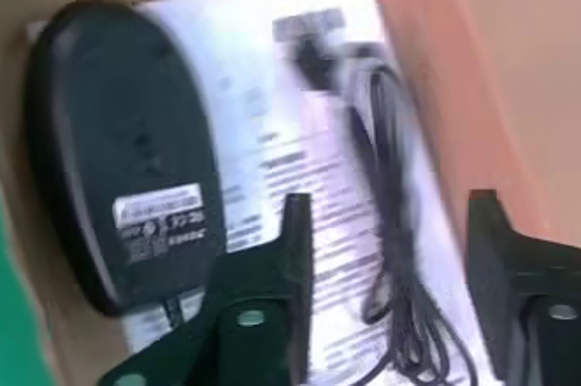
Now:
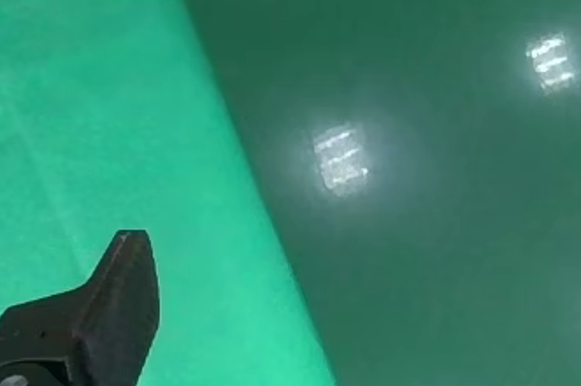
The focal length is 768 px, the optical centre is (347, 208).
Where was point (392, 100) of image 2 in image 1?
out of view
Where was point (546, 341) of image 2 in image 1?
out of view
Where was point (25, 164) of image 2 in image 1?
out of view
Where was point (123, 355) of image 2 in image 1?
on the gripper
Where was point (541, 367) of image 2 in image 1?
out of view
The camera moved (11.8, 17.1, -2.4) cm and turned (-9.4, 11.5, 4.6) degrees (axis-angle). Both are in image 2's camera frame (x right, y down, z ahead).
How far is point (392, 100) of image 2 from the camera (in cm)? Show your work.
In image 1: out of view, so can't triangulate
Depth ~ 47.5 cm
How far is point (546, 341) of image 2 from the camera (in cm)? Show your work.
In image 1: out of view, so can't triangulate
Depth ~ 55.5 cm
